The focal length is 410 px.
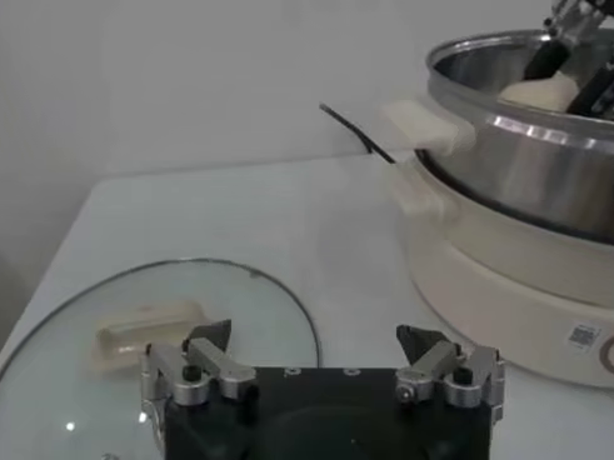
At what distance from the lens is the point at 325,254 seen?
0.50 meters

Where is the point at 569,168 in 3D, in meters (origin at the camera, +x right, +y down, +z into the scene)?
(0.166, -0.039, 0.264)

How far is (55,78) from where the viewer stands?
1.860 feet

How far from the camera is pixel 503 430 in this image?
0.32 metres

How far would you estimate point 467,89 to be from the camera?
299 mm

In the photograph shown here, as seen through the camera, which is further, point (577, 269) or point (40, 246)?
point (40, 246)

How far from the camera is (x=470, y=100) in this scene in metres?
0.29

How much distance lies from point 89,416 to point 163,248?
0.751 ft

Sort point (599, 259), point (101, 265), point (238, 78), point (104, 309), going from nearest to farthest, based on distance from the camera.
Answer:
point (599, 259) → point (104, 309) → point (101, 265) → point (238, 78)

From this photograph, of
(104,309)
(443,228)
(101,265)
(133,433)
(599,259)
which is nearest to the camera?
(599,259)

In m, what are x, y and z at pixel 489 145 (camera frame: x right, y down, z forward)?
(0.129, -0.060, 0.294)

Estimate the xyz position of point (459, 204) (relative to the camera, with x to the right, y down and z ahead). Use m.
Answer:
(0.122, -0.021, 0.334)

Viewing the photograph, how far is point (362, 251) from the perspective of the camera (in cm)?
50.8

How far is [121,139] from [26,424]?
43.8 cm

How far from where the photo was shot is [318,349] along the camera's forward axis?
0.38 metres

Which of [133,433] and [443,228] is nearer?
[133,433]

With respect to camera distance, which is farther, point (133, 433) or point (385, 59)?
point (385, 59)

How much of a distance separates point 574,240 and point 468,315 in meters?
0.12

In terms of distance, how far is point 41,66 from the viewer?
556 mm

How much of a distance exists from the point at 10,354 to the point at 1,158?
0.38 metres

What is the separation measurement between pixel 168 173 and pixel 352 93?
0.33m

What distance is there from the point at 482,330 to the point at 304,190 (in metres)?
0.34

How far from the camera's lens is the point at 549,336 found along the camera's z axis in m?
0.33
